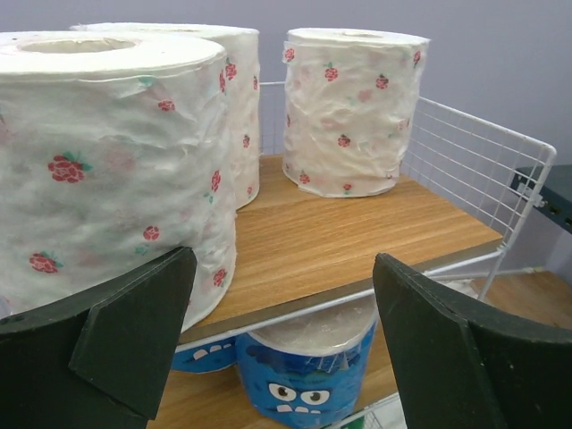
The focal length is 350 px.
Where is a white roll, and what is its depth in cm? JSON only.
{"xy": [352, 79], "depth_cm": 23.5}
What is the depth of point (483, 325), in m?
0.071
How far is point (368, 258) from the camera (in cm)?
21.6
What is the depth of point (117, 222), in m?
0.127
